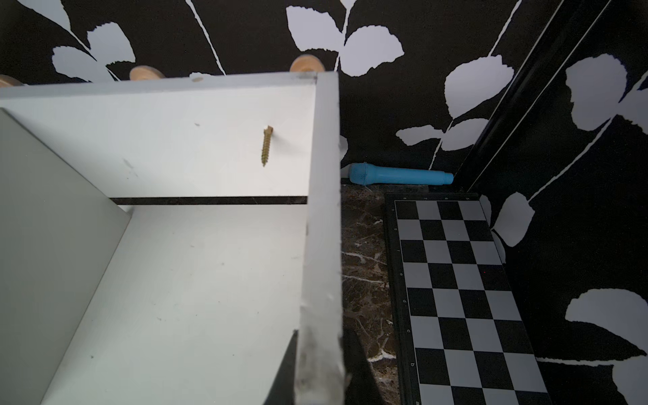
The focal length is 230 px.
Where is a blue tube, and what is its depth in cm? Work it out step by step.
Position in the image: (365, 173)
Edges: (349, 174), (451, 173)
Apparent size = √((451 − 349)² + (174 − 173)²) = 102 px
True size ≈ 22.7 cm
Depth = focal length × true size ÷ apparent size = 230 × 22.7 ÷ 102 = 51.2 cm
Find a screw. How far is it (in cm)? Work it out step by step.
Position in the image: (268, 130)
Edges: (262, 163), (269, 126)
Apparent size = √((269 − 262)² + (163 − 126)²) = 38 px
True size ≈ 2.1 cm
Depth = focal length × true size ÷ apparent size = 230 × 2.1 ÷ 38 = 12.7 cm
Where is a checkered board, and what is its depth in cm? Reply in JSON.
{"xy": [466, 359], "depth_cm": 31.3}
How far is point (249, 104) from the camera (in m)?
0.124
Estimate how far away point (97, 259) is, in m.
0.178
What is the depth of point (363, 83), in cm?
36.5
